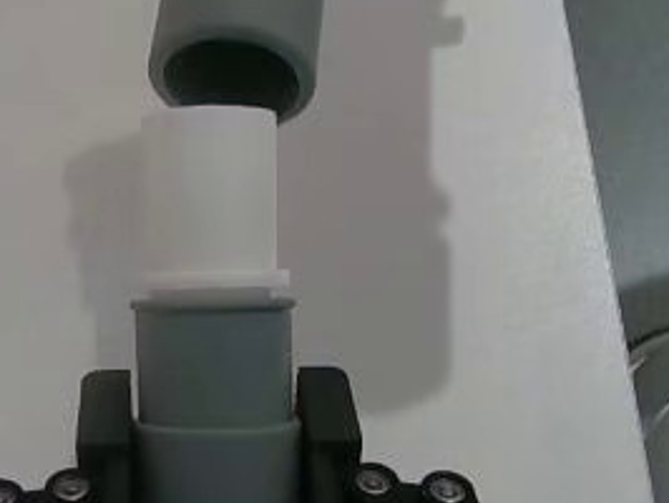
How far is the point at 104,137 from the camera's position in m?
0.327

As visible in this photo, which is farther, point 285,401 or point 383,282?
point 383,282

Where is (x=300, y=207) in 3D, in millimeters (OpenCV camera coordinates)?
(-11, -14, 314)

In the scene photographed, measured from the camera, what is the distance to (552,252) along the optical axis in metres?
0.310

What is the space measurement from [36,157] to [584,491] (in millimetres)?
197

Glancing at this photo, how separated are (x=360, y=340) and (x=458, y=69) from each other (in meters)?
0.103

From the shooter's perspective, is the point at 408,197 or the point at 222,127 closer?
the point at 222,127

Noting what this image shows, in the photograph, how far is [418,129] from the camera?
0.330 m

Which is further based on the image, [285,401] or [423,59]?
[423,59]

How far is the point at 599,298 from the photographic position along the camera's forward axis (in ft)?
0.997

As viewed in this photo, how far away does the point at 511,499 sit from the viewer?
0.274 m

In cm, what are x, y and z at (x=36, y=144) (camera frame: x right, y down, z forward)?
(-10.0, -3.6, 32.4)

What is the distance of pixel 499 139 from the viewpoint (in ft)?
1.075

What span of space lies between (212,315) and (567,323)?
0.166 metres

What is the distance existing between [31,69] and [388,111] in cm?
12.5

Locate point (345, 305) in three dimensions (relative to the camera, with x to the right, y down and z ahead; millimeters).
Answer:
(3, 16, 299)

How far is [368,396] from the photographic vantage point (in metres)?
0.286

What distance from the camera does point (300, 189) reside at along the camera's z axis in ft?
1.041

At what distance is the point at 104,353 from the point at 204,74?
0.136m

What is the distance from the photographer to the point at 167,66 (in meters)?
0.171

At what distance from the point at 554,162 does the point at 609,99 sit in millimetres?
605
